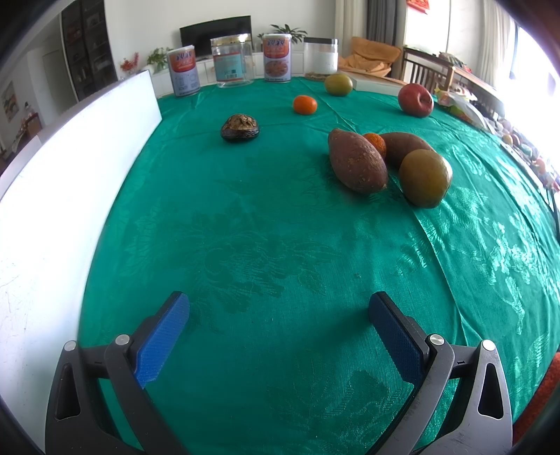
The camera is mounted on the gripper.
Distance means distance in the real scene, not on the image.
Q1. distance point (289,341) and point (156,146)
A1. ~27.0 cm

Q2. How much distance separates the camera from point (246,305)?
A2. Point (246,305) sits about 11.4 cm away.

Q3. Which one's nearer, point (156,146) or point (289,341)?
A3. I'd say point (289,341).

